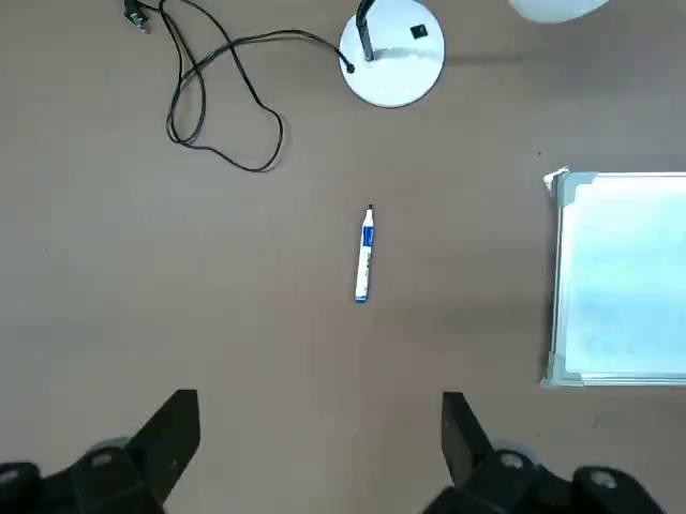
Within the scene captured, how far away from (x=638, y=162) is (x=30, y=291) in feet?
2.916

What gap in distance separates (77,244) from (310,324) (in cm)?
36.3

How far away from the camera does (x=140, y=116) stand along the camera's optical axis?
0.585 meters

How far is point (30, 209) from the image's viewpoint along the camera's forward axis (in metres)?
0.605

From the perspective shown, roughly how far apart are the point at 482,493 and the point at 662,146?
0.653 m

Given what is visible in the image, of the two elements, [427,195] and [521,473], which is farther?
[427,195]

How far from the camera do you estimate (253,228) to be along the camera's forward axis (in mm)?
593

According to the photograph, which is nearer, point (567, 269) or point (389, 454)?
point (567, 269)

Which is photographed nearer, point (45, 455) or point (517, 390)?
point (517, 390)

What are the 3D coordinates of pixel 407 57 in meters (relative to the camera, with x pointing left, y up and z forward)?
(-0.083, 0.272, 0.547)

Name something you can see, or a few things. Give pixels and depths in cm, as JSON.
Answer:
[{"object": "marker", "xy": [364, 254], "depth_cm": 57.7}]

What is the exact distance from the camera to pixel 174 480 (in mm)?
120

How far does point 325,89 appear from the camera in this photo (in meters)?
0.570

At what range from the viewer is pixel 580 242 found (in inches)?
22.27

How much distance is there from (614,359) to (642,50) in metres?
0.418

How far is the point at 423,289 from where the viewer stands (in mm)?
589

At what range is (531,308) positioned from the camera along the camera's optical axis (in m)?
0.585

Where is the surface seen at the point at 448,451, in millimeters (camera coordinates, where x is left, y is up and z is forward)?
(-32, -58, 127)
